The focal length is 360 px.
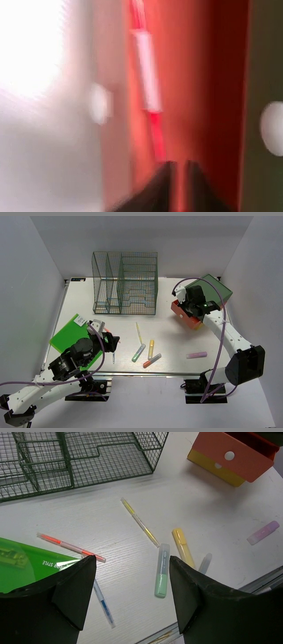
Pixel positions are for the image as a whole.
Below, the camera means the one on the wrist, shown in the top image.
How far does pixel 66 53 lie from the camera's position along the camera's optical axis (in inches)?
11.66

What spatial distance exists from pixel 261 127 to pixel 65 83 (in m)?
0.186

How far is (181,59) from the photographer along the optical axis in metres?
0.240

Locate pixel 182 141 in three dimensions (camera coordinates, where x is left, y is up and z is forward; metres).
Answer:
(-0.028, -0.024, 0.248)

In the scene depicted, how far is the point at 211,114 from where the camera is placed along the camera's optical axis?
0.252m

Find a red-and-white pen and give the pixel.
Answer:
(145, 77)

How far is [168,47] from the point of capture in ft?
0.774

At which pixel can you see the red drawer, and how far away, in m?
(205, 21), 0.239 m

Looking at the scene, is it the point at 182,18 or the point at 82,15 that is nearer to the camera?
the point at 182,18

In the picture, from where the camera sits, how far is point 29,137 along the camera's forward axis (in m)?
0.300

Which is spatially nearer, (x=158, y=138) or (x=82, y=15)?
(x=158, y=138)

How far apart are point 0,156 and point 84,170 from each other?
0.066 meters

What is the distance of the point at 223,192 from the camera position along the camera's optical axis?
0.261 m

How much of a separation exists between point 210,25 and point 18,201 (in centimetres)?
20.6

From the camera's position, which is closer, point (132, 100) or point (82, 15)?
point (132, 100)

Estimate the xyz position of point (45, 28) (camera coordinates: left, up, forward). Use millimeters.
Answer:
(70, 58, 289)

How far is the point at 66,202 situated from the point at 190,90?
15.3 cm

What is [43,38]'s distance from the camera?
290mm

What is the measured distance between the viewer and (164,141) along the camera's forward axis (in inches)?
9.59
